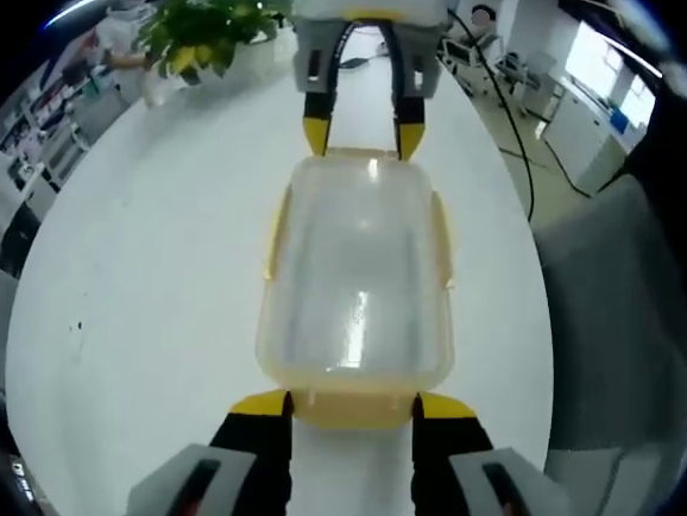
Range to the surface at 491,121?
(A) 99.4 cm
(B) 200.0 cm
B
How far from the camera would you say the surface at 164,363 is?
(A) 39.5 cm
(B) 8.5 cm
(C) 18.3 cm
C
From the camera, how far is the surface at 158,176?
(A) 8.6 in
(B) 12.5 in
B
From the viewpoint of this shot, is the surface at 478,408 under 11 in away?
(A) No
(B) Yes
B
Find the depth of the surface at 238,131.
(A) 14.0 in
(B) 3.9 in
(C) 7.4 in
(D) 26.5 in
A
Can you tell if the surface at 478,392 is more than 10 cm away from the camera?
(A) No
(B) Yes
B
